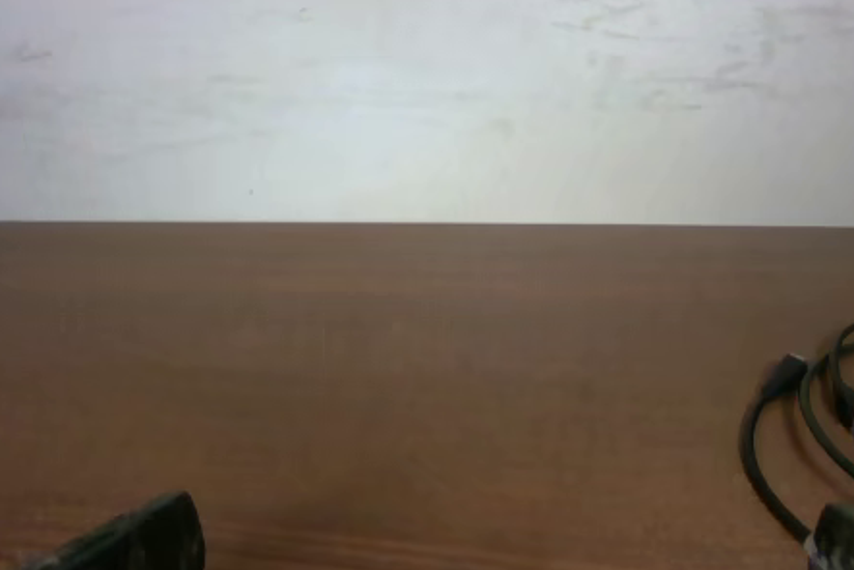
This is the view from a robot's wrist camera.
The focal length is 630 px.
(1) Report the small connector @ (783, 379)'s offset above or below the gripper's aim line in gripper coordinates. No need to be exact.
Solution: down by 13 centimetres
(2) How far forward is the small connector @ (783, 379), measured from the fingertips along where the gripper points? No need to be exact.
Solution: 26 centimetres
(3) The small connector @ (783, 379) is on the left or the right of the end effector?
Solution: right
